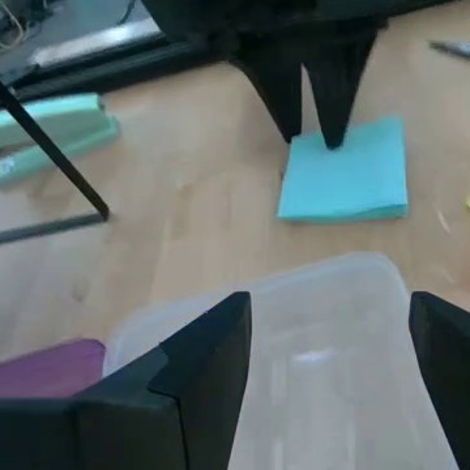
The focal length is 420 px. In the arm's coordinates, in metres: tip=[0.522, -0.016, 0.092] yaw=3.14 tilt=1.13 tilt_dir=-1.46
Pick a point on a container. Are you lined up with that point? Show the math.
Container: pixel (338, 413)
Where the gripper would land if lowered vertically: (373, 434)
Gap right in the image ≈ -0.014 m
Gap up in the image ≈ 0.010 m
Image right, in the arm's axes = (cos(yaw), sin(yaw)) = (cos(3.14), sin(3.14)) = (-1.000, 0.002)
Image up, in the arm's axes = (-sin(yaw), cos(yaw)) = (-0.002, -1.000)
Move = gap right × image right + gap up × image up = -0.014 × (-1.000, 0.002) + 0.010 × (-0.002, -1.000) = (0.014, -0.010) m
New position = tip + move = (0.522, -0.016) + (0.014, -0.010) = (0.536, -0.026) m
Distance to move = √(0.014² + (-0.010)²) = 0.017 m
Lined up (within 0.02 m)? 0.017 < 0.02, so yes
